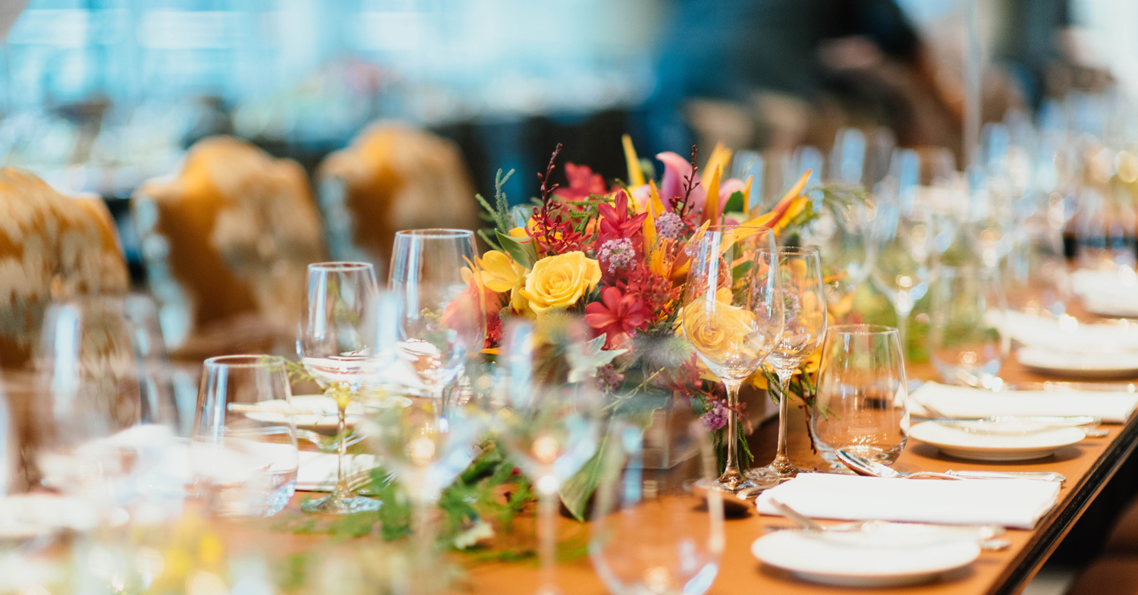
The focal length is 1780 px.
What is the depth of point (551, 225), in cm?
152.7
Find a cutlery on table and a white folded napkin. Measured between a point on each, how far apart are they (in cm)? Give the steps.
Cutlery on table: pixel (872, 526), depth ≈ 135.7 cm
White folded napkin: pixel (916, 498), depth ≈ 141.0 cm
Gap in the image plane ≈ 4.7 cm
Depth gap = 141.0 − 135.7 = 5.3 cm
Total distance = √(gap in the image plane² + depth gap²) = √(4.7² + 5.3²) = 7.1 cm
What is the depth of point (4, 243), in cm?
188.7
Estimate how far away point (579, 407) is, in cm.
121.7
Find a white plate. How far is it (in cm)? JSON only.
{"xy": [867, 555], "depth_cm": 128.2}
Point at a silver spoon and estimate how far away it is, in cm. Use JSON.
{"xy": [894, 473], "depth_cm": 149.0}
